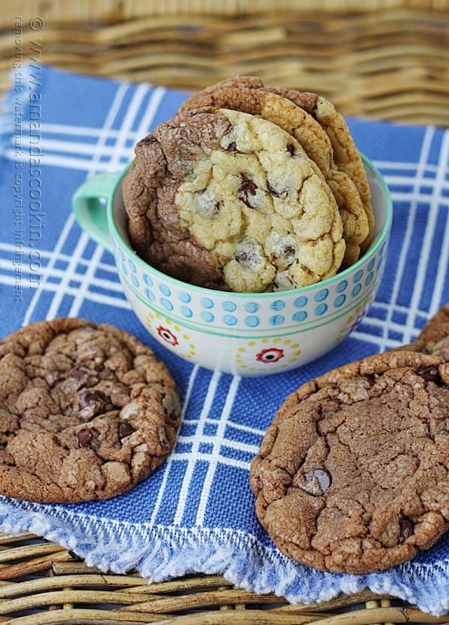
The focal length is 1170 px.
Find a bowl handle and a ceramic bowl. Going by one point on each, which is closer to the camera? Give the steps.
Bowl handle: pixel (95, 206), depth ~ 56.3 cm
Ceramic bowl: pixel (239, 313), depth ~ 47.2 cm
Comparison: 47.2 < 56.3
Answer: ceramic bowl
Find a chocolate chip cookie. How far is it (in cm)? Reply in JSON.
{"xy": [232, 205], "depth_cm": 47.2}
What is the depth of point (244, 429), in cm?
50.1
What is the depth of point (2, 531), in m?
0.466
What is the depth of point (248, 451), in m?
0.492
